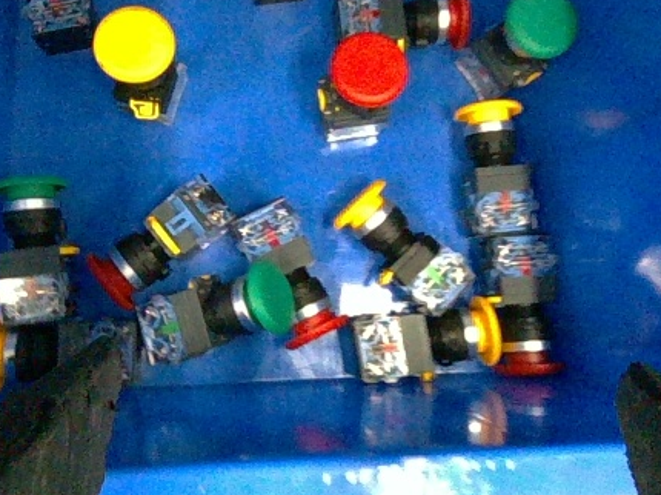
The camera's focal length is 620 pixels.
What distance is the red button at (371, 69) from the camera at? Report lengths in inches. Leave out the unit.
11.7

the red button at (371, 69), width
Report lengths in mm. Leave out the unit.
38

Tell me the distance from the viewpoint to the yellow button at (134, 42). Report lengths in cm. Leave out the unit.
29.2

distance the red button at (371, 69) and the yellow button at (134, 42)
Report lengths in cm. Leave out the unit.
11.4

